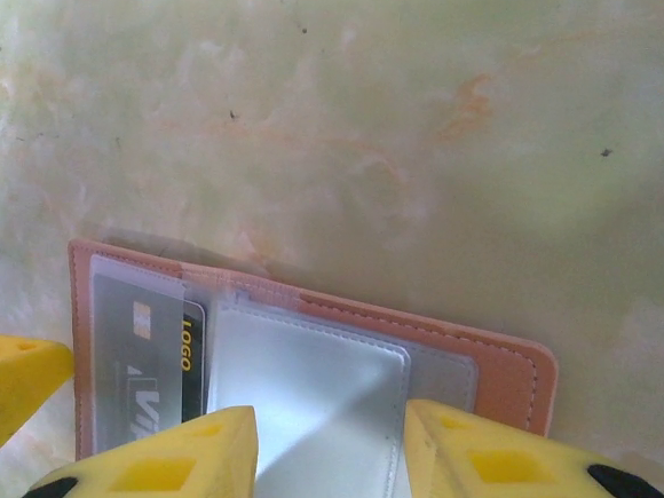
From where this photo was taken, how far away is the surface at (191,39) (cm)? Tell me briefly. Maybe 13.0 centimetres.
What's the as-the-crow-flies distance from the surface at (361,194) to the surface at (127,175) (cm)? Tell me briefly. ~8.9 centimetres
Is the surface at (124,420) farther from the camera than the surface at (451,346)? Yes
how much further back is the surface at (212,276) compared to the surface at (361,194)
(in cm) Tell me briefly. 2.1 centimetres farther.
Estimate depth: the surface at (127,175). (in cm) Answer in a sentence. That's 15.1 centimetres.
